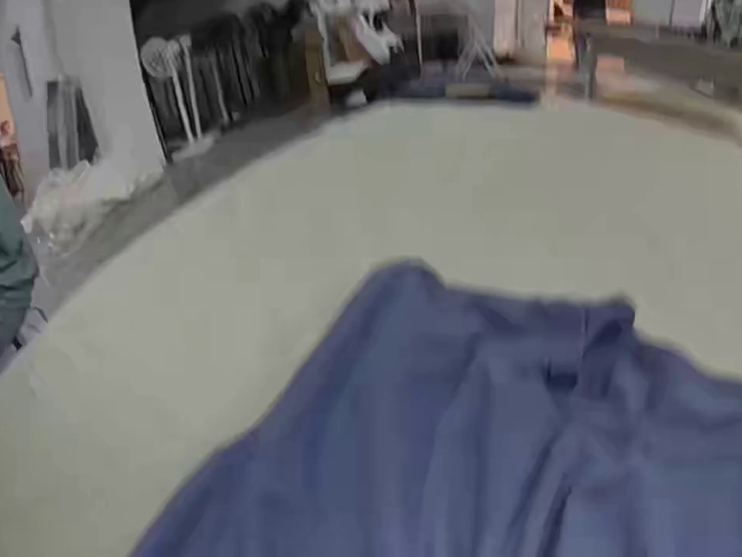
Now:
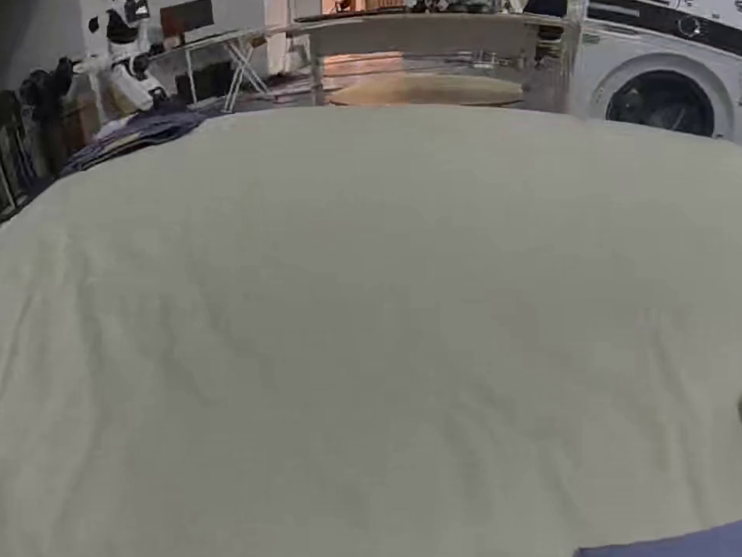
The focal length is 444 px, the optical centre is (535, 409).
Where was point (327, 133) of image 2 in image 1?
[692, 154]
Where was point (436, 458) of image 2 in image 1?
out of view
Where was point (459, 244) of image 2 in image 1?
out of view
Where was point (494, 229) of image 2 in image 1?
out of view
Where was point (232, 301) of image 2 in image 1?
out of view
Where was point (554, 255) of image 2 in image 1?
out of view
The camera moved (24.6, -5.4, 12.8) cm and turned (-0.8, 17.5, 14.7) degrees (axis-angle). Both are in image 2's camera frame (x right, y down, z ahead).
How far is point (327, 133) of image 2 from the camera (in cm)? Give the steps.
In image 1: (692, 154)
Lens distortion: too large to triangulate
Depth ≈ 51.6 cm
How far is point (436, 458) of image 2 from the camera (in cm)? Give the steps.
In image 1: out of view, so can't triangulate
Depth ≈ 20.8 cm
